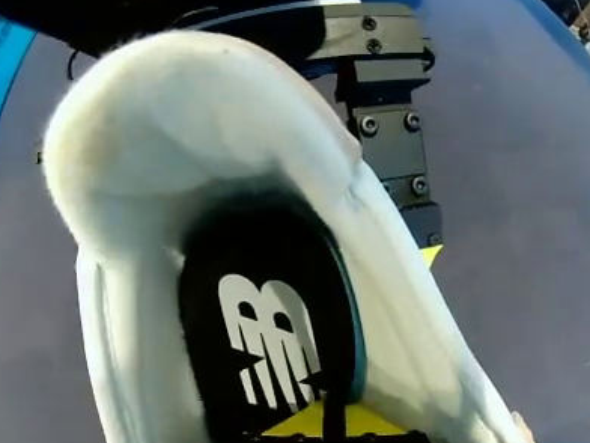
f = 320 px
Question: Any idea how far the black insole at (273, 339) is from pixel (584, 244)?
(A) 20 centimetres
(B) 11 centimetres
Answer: (A) 20 centimetres

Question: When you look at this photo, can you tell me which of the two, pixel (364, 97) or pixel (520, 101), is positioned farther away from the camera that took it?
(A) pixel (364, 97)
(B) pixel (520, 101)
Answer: (B) pixel (520, 101)

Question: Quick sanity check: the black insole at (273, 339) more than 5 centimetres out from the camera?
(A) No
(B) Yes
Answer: (B) Yes

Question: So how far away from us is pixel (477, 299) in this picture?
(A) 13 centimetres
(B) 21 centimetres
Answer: (A) 13 centimetres

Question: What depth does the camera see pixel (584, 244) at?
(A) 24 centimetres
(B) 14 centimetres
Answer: (B) 14 centimetres

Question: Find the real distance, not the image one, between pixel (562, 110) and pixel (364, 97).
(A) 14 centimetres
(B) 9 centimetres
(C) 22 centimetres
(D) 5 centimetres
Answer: (C) 22 centimetres

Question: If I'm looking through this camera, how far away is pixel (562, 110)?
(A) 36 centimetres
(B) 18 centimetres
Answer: (B) 18 centimetres

